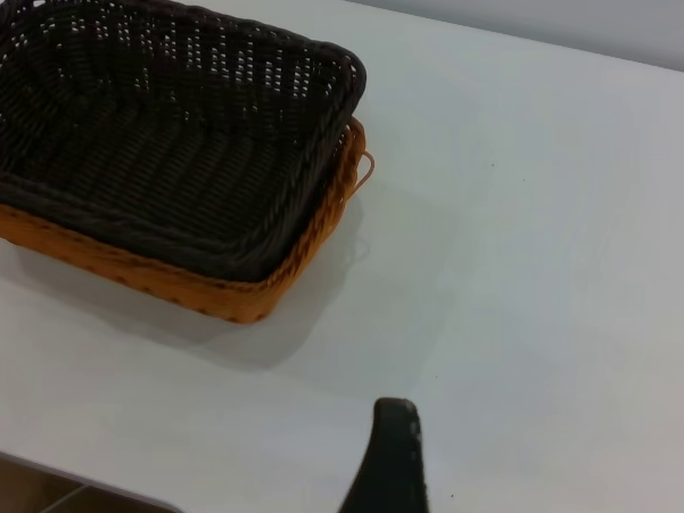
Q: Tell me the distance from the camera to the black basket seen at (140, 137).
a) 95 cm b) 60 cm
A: b)
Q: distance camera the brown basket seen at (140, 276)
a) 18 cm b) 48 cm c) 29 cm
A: b)
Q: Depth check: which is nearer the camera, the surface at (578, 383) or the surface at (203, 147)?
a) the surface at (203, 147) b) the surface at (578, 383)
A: b)
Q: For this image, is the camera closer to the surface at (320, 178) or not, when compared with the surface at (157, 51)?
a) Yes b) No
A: a)
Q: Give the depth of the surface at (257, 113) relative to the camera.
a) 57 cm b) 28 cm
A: a)
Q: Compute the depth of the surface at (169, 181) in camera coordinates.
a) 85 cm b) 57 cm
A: b)
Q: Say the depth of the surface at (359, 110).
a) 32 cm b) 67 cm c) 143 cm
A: b)
